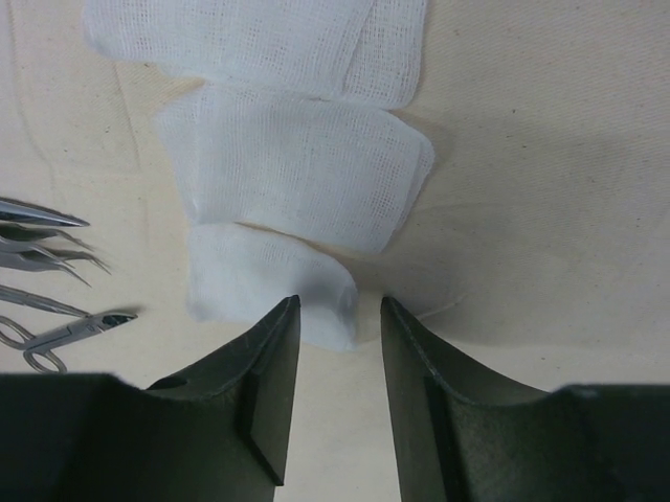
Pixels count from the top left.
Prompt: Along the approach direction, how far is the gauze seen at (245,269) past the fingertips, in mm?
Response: Still 14 millimeters.

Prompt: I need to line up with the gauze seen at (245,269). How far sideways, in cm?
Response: From here, 3.5 centimeters left.

